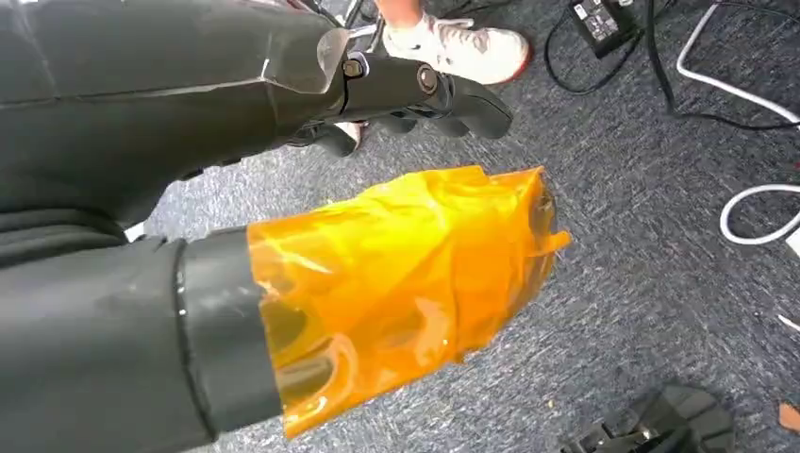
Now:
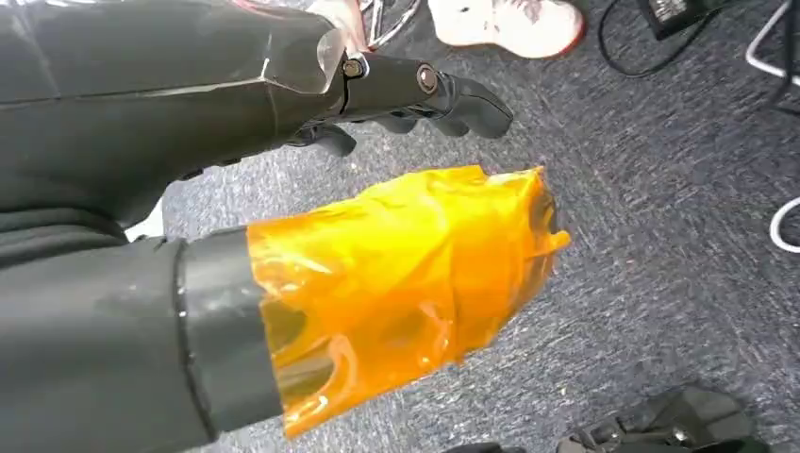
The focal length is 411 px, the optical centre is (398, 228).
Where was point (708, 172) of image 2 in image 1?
[659, 176]
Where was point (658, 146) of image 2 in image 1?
[610, 156]
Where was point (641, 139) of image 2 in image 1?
[594, 150]
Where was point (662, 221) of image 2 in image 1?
[623, 226]
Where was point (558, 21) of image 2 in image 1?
[505, 48]
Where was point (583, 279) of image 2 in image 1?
[557, 290]
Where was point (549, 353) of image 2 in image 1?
[533, 367]
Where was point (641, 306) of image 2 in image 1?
[613, 311]
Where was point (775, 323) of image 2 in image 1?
[737, 314]
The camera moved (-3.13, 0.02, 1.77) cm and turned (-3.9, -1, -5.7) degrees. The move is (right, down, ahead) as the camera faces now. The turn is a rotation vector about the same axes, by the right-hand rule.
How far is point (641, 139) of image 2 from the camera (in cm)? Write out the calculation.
Match in image 1: (594, 150)
Lens distortion: small
Without the rotation = (594, 150) rotated by (3.9, 1, 5.7) degrees = (614, 141)
Parallax in x = 614 - 641 = -27 px
Pixels from centre = 614 - 398 = 216 px
Depth = (focal length * move right - pixels from centre * move ahead) / parallax = (411 * (-3.13) - 216 * 1.77) / (-27) = (-1286.43 - 382.32) / (-27) = -1668.75 / (-27) = 61.8 cm
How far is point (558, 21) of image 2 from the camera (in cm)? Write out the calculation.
Match in image 1: (505, 48)
Lens distortion: small
Without the rotation = (505, 48) rotated by (3.9, 1, 5.7) degrees = (536, 25)
Parallax in x = 536 - 558 = -22 px
Pixels from centre = 536 - 398 = 138 px
Depth = (focal length * move right - pixels from centre * move ahead) / parallax = (411 * (-3.13) - 138 * 1.77) / (-22) = (-1286.43 - 244.26) / (-22) = -1530.69 / (-22) = 69.6 cm
